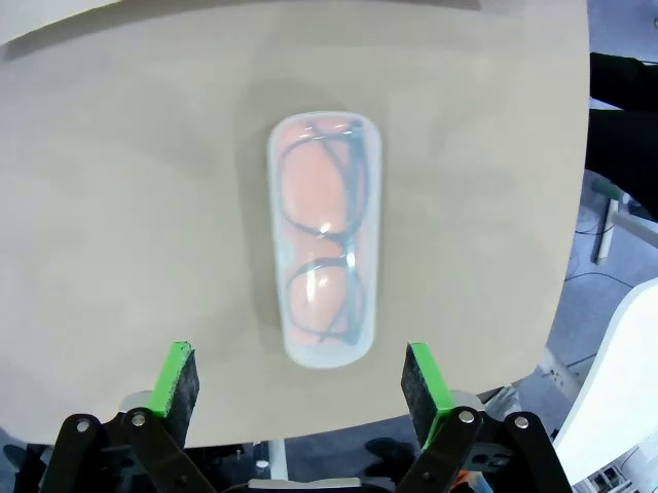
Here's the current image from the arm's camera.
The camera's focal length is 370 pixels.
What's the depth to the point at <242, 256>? Roughly 23.4 cm
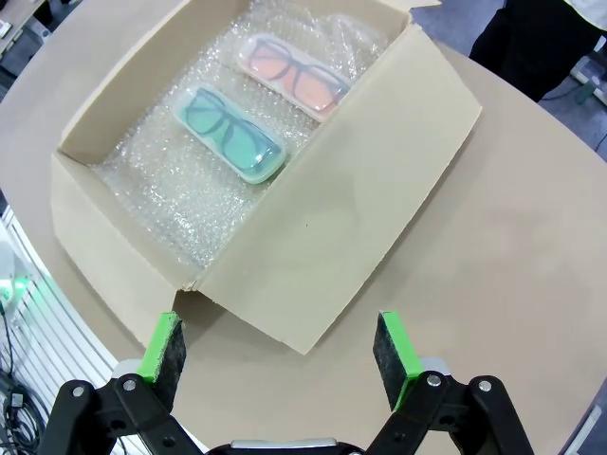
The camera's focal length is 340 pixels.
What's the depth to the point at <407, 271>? Roughly 34.8 cm
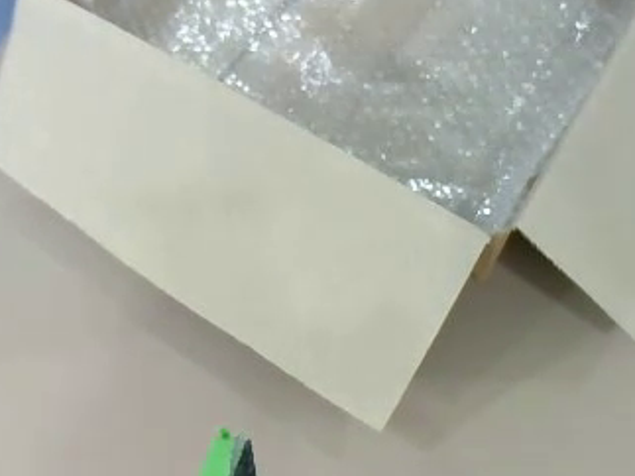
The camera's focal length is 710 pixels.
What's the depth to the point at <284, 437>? Roughly 42.4 cm
